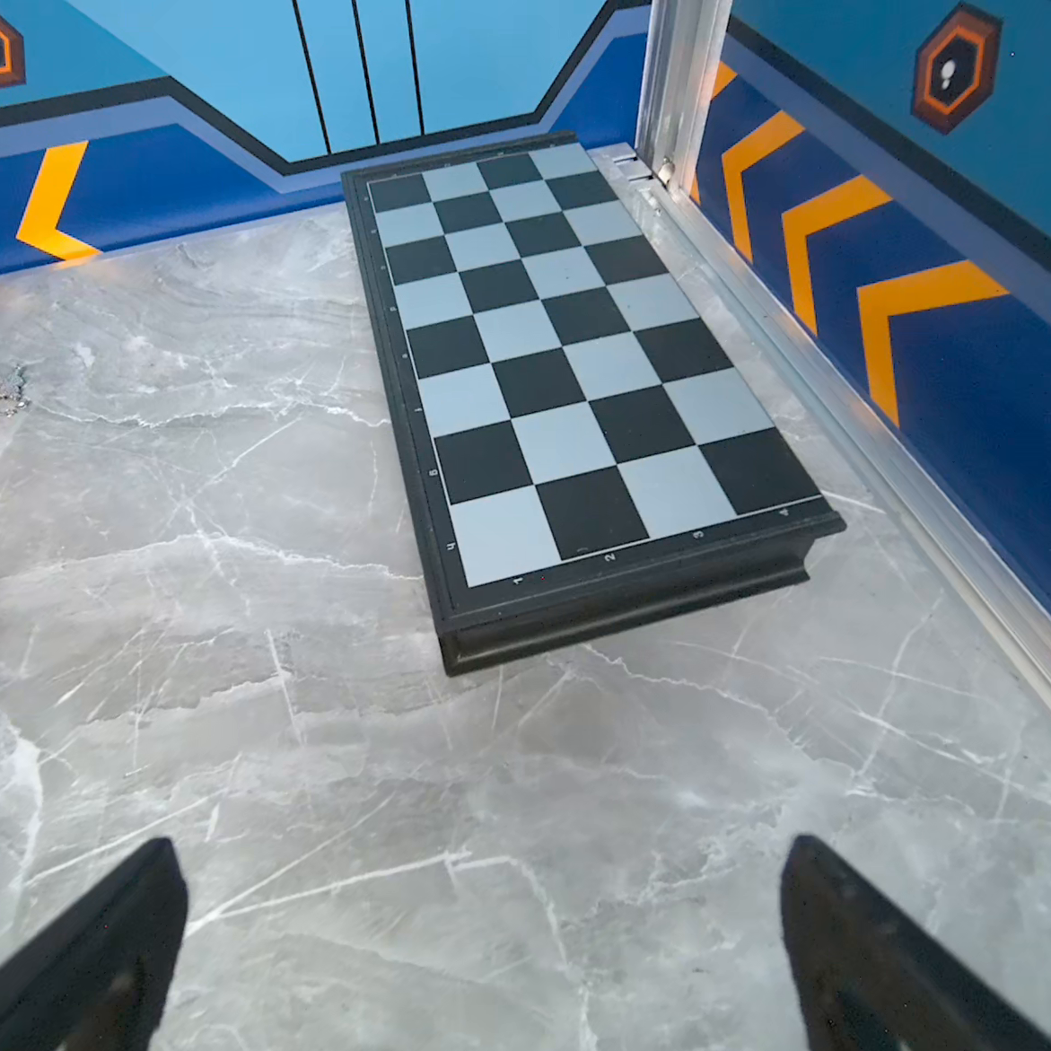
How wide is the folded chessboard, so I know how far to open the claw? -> 0.155 metres
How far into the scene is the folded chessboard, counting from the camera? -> 0.278 metres
